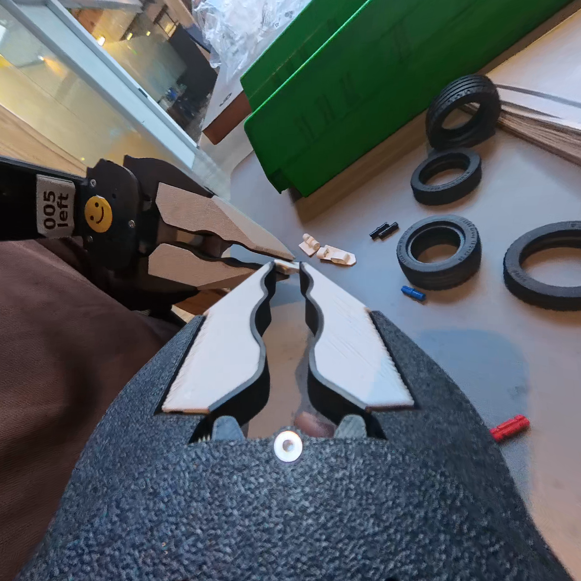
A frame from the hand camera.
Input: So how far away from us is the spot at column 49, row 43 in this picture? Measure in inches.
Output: 111.8 in
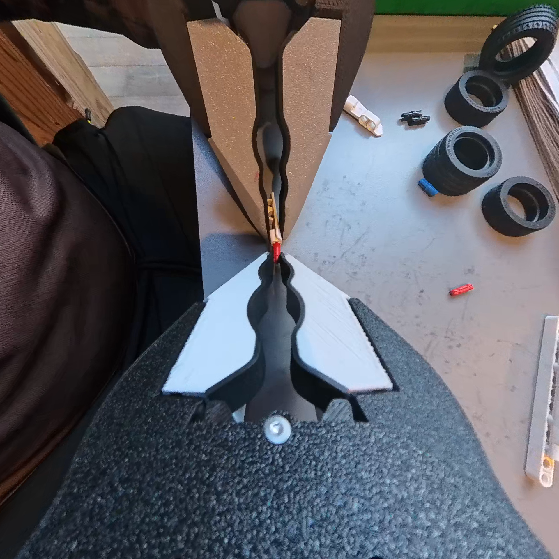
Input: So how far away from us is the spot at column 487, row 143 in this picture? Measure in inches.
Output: 6.5 in
